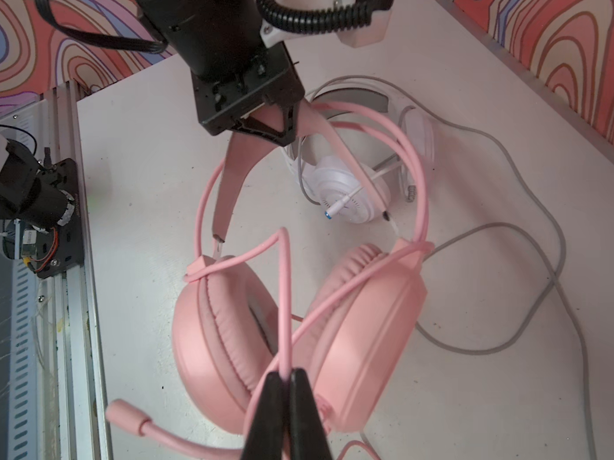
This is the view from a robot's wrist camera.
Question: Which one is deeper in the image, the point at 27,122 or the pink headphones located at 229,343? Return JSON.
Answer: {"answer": "point at 27,122"}

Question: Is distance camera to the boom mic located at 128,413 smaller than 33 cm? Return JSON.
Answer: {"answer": true}

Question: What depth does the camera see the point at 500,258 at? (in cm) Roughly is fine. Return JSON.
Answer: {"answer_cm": 38}

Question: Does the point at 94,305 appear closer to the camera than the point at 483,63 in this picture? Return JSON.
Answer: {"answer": true}

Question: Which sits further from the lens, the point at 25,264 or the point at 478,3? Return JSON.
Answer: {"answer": "point at 478,3"}

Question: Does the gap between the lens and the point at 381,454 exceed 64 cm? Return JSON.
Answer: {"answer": false}

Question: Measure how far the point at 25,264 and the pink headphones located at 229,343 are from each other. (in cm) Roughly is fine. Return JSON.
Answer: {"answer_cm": 48}

